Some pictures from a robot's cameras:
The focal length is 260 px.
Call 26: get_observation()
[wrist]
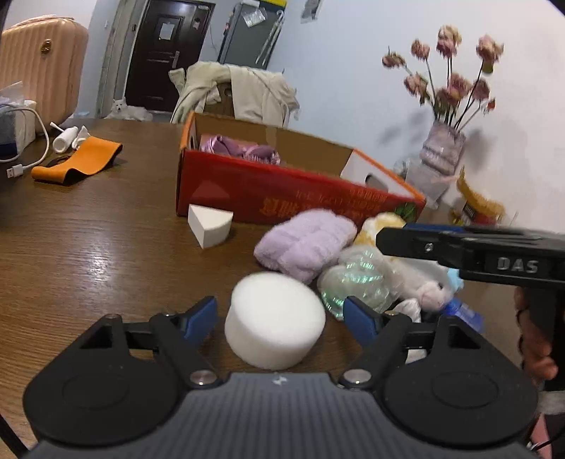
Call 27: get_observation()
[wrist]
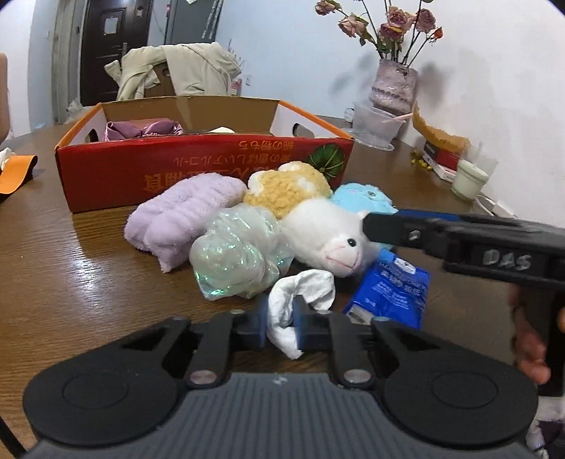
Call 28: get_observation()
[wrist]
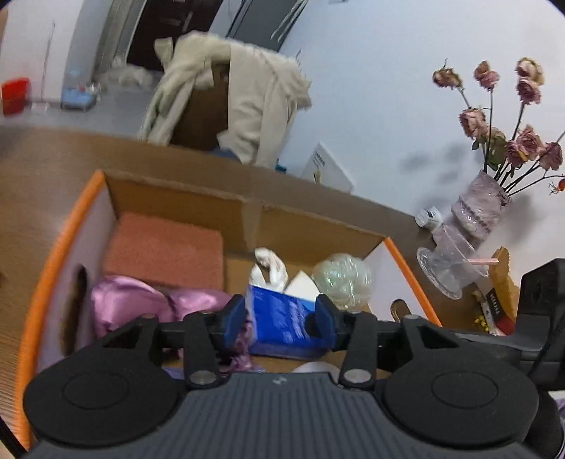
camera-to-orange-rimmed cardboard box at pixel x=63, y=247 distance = 118 mm
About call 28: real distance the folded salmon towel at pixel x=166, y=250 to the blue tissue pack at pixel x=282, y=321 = 111 mm
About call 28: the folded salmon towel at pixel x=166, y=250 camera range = 201 mm
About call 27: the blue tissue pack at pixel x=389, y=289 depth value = 172 mm
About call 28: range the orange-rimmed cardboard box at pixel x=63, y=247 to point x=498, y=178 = 763 mm
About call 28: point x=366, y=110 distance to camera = 1093 mm
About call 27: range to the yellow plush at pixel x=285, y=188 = 198 mm
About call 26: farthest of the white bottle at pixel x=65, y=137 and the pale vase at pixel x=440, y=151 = the pale vase
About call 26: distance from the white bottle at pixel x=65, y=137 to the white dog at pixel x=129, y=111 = 3694 mm
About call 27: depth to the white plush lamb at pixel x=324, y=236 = 183 mm
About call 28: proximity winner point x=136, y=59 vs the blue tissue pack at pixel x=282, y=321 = the blue tissue pack at pixel x=282, y=321
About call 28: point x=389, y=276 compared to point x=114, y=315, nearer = point x=114, y=315
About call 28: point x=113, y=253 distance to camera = 174 mm
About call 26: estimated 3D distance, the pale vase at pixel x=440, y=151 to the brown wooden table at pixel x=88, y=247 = 879 mm
